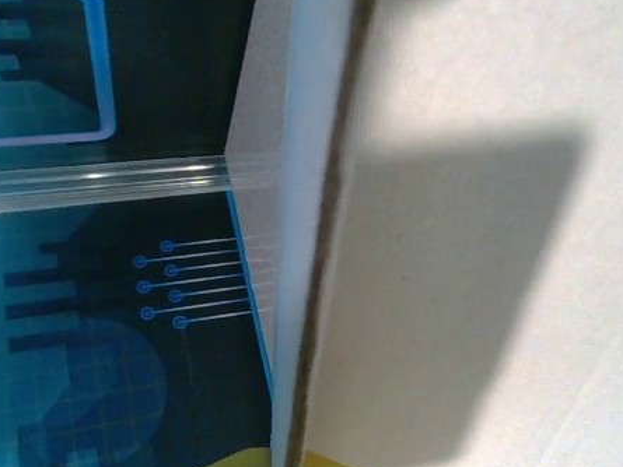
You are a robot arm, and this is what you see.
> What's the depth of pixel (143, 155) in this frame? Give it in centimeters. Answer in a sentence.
Pixel (143, 155) appears at a camera distance of 73.5 cm.
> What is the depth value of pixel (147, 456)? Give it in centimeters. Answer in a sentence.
The range from the camera to pixel (147, 456) is 61.5 cm.
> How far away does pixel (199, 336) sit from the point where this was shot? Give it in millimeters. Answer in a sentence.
The distance between the lens and pixel (199, 336) is 698 mm.
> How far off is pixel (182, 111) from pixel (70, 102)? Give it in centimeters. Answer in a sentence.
From pixel (70, 102) to pixel (182, 111) it is 12.9 cm.
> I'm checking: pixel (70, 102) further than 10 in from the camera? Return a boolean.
True
